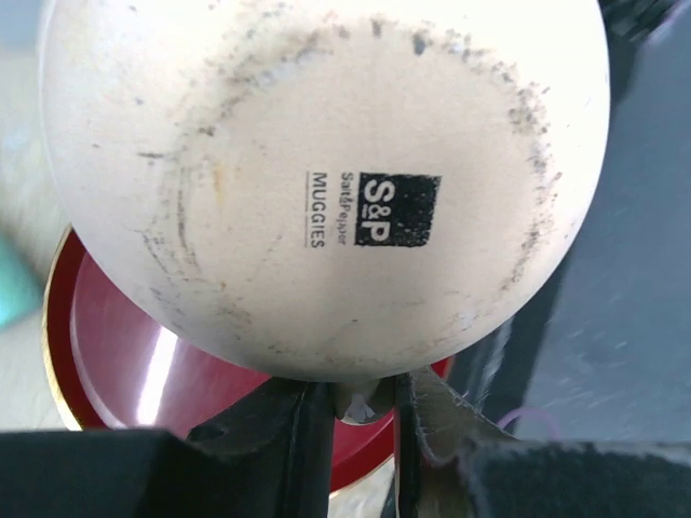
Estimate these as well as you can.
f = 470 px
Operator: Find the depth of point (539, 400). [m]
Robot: 0.442 meters.
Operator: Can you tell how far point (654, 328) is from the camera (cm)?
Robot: 47.6 centimeters.
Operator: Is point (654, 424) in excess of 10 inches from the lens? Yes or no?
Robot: Yes.
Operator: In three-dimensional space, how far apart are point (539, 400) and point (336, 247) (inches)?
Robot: 17.2 inches.
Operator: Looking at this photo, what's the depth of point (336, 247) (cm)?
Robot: 7.7 centimeters.
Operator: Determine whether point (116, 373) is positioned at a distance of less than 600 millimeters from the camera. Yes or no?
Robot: Yes.
